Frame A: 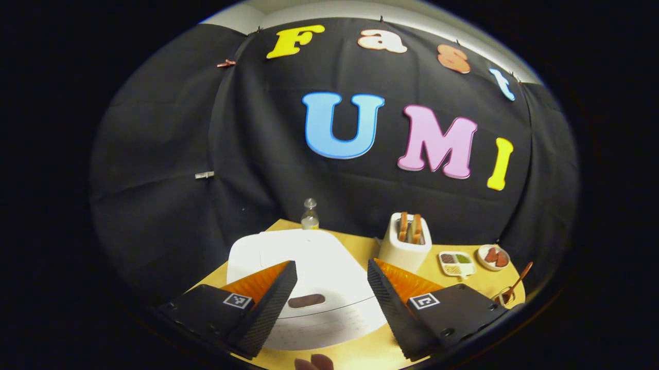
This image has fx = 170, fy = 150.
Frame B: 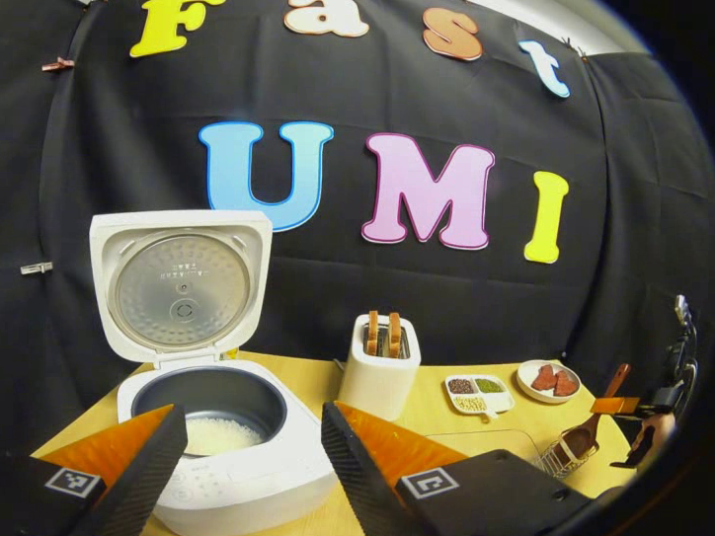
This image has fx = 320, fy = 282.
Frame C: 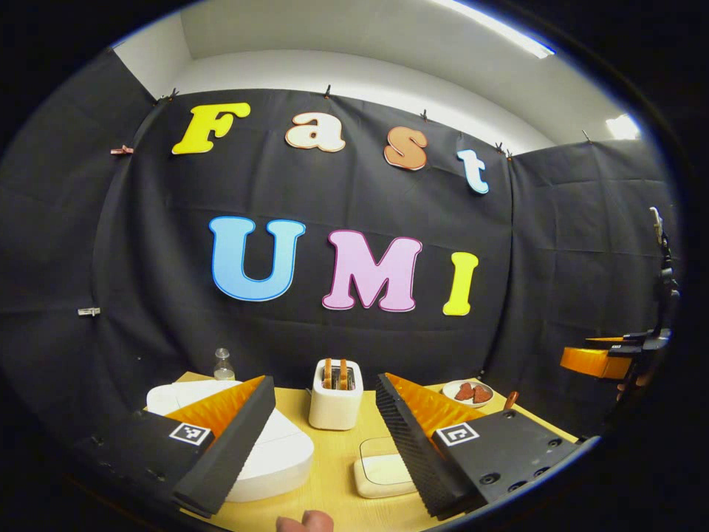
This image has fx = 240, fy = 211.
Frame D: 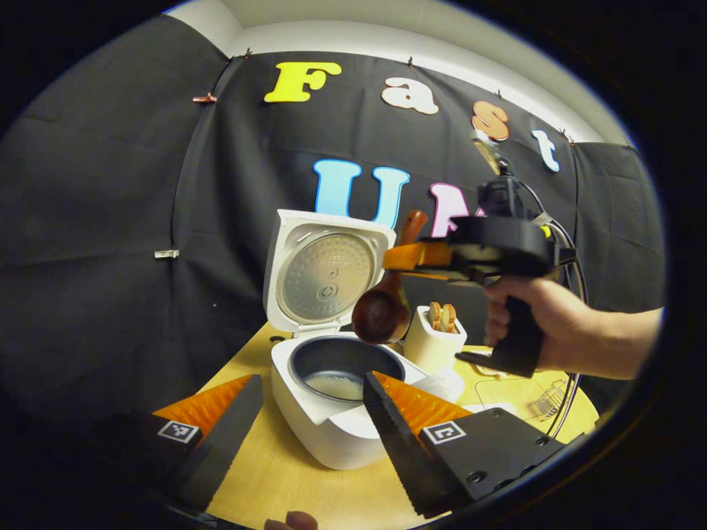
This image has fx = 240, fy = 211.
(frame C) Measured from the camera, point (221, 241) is twenty-seven inches away.
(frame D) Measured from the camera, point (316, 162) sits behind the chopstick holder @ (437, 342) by eight inches.
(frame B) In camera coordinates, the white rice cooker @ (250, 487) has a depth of eight inches.
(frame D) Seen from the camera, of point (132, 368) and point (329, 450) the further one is point (132, 368).
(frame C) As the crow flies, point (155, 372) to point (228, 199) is thirty-one inches.
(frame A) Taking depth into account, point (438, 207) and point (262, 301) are thirty inches apart.
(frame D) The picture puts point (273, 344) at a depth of twenty-five inches.
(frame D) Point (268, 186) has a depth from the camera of twenty-eight inches.
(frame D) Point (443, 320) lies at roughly twenty-four inches from the camera.
